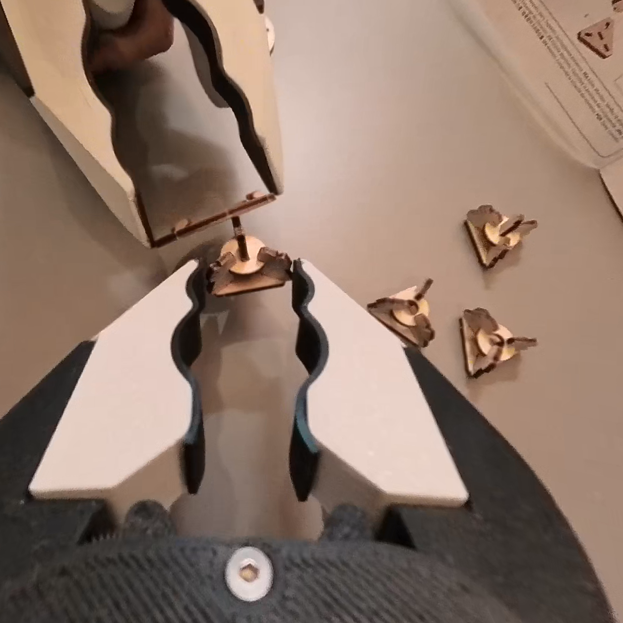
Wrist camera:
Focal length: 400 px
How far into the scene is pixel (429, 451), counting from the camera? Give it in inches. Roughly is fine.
3 in
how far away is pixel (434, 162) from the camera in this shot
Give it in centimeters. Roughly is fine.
24 cm
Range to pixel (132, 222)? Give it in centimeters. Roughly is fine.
14 cm
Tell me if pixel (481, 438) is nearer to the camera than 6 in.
Yes
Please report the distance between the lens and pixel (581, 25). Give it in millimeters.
236 mm
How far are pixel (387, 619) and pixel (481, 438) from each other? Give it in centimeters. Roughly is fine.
4 cm
